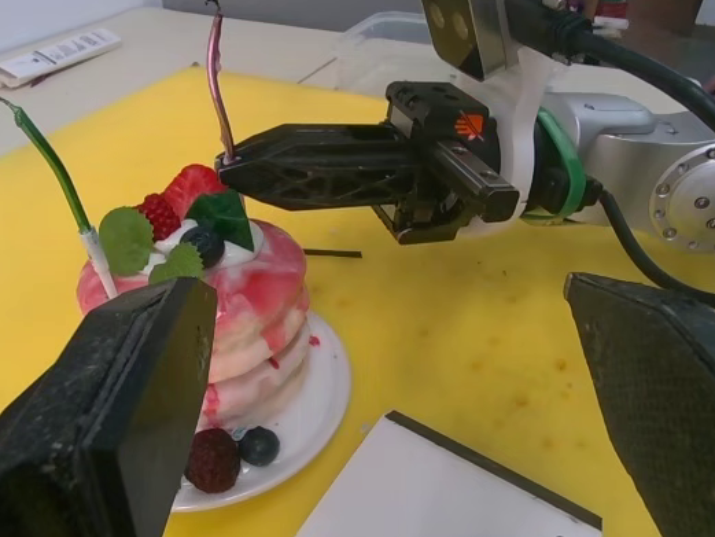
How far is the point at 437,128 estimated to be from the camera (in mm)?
198

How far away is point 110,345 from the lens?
2.65 inches

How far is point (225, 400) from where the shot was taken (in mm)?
195

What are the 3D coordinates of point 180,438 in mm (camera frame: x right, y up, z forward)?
(-26, -25, 79)

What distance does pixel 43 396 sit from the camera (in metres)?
0.061

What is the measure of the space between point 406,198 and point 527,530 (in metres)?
0.126

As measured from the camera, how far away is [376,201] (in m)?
0.214

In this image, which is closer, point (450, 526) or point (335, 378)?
point (450, 526)

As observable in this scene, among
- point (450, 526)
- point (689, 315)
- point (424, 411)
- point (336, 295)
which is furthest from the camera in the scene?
point (336, 295)

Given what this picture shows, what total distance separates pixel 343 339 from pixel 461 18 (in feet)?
0.493

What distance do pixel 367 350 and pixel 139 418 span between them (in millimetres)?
201

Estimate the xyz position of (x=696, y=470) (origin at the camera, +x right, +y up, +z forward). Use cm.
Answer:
(4.2, -2.5, 6.9)

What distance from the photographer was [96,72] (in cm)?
60.4

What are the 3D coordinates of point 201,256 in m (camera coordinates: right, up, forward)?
(-0.054, 0.005, 0.186)

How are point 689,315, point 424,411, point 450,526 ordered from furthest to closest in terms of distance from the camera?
1. point 424,411
2. point 450,526
3. point 689,315

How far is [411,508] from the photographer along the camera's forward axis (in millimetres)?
195

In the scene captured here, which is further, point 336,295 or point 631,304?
point 336,295

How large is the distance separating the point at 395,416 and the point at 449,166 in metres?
0.106

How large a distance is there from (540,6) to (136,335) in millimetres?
157

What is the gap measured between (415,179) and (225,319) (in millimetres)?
88

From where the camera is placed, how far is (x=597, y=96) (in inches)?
9.69

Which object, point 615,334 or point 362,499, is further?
point 362,499

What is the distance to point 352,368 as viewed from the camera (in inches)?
9.88
